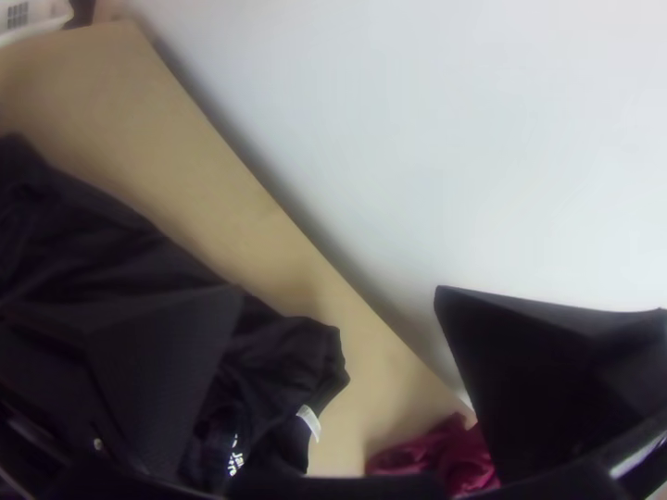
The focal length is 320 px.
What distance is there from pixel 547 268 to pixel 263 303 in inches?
15.94

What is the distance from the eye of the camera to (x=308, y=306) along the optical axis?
16.44 inches

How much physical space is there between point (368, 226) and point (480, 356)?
0.481m

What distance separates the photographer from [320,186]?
569mm

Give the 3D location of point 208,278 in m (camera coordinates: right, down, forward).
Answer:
(-0.142, 0.035, 0.344)

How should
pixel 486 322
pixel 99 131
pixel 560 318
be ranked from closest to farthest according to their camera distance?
pixel 560 318
pixel 486 322
pixel 99 131

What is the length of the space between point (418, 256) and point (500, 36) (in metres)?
0.366

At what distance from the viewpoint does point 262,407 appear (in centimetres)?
29.5

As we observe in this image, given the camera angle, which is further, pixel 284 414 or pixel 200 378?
pixel 284 414

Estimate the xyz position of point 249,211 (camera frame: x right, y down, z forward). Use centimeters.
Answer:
(-12.0, -5.3, 44.2)

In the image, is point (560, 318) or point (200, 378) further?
point (200, 378)

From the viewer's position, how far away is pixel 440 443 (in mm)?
354

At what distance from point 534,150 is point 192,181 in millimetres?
466

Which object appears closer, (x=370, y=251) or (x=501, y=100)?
(x=501, y=100)

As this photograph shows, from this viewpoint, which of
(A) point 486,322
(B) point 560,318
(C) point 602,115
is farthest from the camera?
(C) point 602,115

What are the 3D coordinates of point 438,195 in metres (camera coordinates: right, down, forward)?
(0.157, -0.079, 0.452)

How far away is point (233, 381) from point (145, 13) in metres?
0.986

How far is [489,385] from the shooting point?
0.074 meters

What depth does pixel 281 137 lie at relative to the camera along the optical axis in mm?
562

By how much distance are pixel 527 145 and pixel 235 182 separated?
0.414 m

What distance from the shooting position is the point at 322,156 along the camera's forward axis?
0.531 metres

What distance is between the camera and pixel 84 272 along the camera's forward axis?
0.859 feet

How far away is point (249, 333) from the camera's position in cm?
32.6
